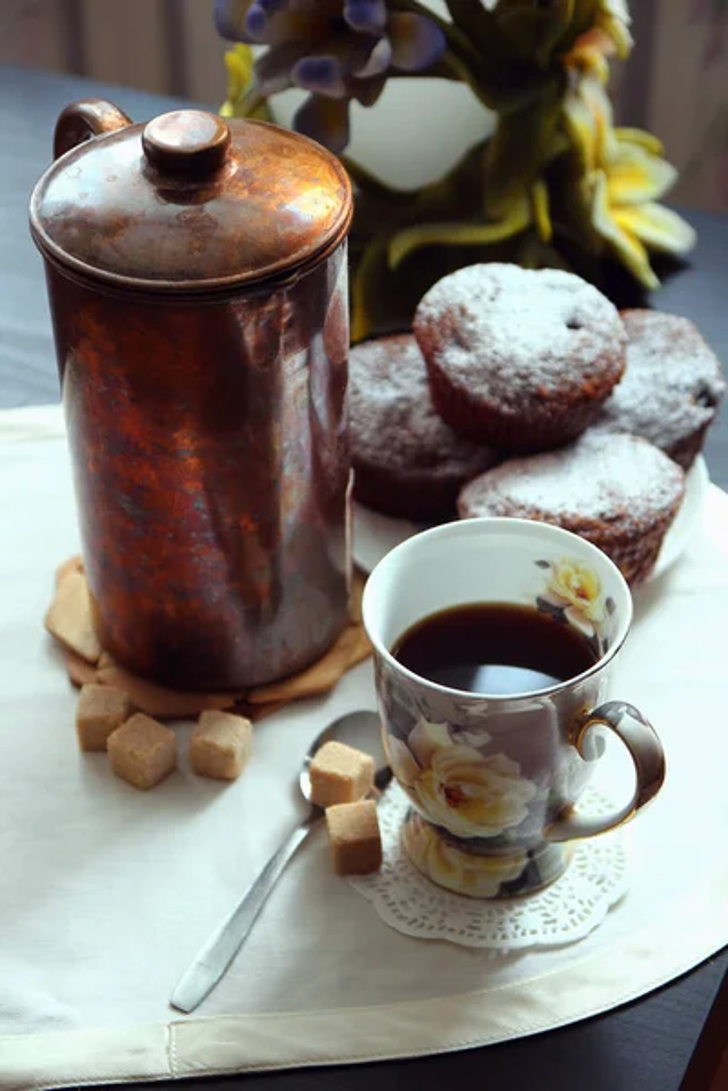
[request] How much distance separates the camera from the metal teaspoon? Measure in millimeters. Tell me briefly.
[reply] Roughly 732 mm from the viewpoint.
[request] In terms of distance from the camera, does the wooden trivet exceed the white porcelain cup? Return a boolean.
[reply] True
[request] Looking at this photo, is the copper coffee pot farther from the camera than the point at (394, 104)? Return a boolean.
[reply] False
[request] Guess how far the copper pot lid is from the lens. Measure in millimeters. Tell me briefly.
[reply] Approximately 698 mm.
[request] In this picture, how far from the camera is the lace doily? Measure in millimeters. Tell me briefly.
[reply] Estimated at 716 mm.
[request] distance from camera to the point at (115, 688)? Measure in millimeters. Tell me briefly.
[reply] Roughly 784 mm.
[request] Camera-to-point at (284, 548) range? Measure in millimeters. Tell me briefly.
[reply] About 770 mm.
